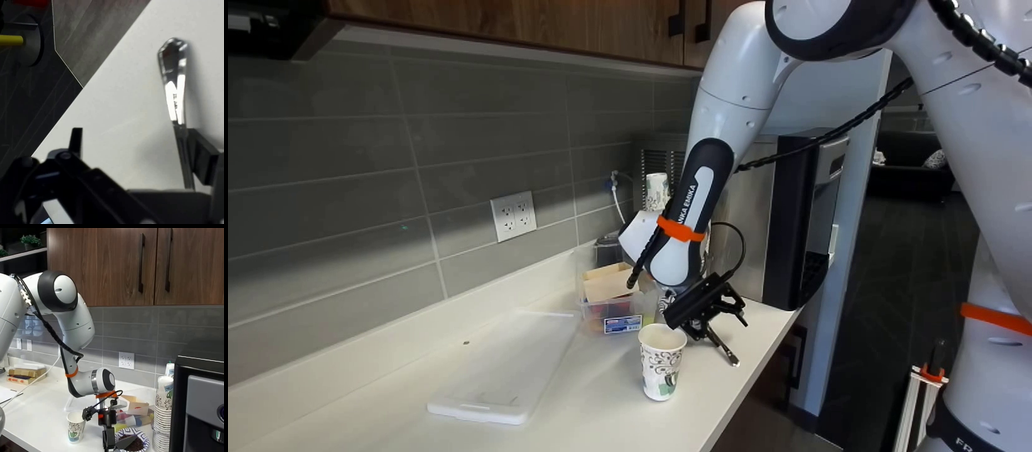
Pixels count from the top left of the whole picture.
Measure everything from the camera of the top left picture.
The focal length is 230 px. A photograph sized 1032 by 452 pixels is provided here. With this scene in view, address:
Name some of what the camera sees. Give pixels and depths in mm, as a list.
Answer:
- metal utensil (173, 77): 166 mm

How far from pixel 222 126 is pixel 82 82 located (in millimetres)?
1313

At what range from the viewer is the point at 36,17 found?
1527 millimetres

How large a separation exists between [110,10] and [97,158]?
1123 mm

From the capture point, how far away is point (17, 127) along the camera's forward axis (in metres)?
2.018

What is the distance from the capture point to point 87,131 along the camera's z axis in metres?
0.232

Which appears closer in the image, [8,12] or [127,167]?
[127,167]

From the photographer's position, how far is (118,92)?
0.200 m

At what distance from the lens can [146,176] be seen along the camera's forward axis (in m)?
0.203

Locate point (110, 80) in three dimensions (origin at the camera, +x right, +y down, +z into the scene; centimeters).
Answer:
(-0.2, -2.8, 20.3)

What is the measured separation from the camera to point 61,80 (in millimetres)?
1534

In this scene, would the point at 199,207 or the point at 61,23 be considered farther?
the point at 61,23

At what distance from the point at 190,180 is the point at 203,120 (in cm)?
4.5

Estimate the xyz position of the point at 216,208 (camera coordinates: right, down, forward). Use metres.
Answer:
(0.034, 0.032, 0.079)

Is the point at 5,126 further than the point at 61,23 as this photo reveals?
Yes

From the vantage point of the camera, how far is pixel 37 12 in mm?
1510

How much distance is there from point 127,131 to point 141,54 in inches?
2.62

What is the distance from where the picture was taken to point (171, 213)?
86 mm
